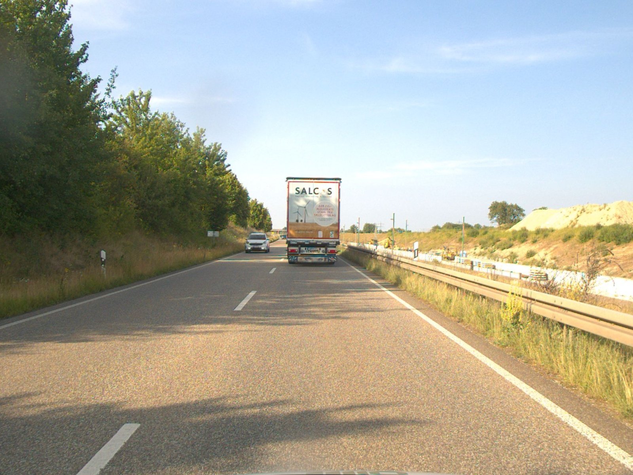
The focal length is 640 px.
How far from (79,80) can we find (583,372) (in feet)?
76.3

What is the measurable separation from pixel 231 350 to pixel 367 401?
9.71ft

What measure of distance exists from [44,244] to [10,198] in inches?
117

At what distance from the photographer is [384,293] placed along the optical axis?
56.0 ft

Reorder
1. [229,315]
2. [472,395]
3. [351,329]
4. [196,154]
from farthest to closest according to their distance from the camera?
[196,154]
[229,315]
[351,329]
[472,395]

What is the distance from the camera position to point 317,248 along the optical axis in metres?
33.1

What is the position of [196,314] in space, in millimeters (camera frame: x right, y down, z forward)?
(-2341, 1420, 12452)

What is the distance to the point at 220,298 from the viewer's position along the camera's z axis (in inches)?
606

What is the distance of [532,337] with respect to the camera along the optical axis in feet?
27.3

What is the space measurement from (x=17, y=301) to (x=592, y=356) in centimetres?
1043

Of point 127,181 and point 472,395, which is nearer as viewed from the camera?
point 472,395

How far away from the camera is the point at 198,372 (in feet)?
23.6

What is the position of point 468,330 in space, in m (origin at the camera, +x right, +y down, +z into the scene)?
(2.50, 1.45, 10.48)

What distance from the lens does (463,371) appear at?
24.1 ft

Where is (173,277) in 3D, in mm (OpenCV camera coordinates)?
(-5225, 1383, 23344)

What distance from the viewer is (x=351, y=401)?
19.6 ft

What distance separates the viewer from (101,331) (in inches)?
408

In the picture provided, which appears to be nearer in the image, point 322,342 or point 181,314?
point 322,342

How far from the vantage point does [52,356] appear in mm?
8266

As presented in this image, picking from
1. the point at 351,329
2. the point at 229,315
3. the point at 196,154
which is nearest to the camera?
the point at 351,329

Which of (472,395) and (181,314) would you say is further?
(181,314)

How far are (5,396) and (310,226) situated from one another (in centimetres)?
2369

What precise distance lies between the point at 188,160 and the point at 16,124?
34.6m
